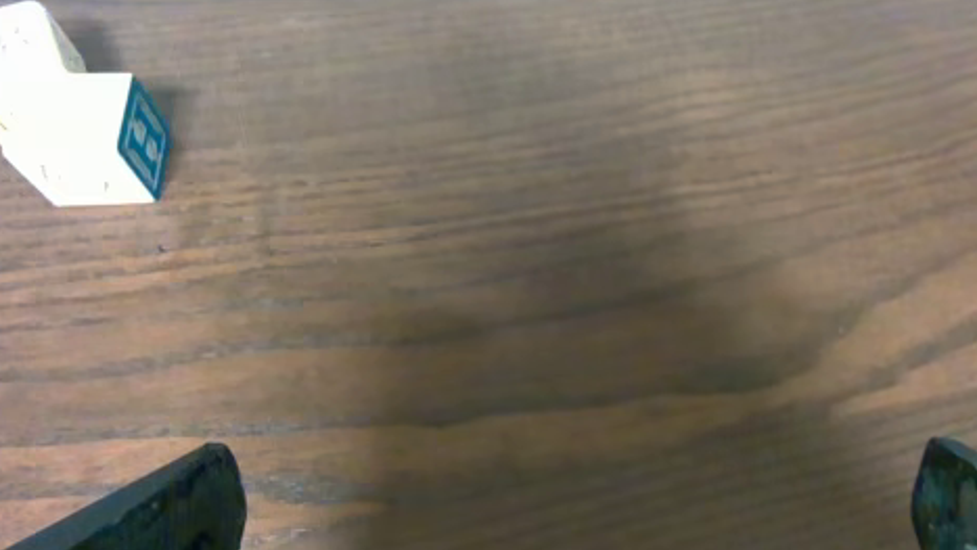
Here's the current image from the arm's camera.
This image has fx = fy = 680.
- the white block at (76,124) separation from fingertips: 18.9 cm
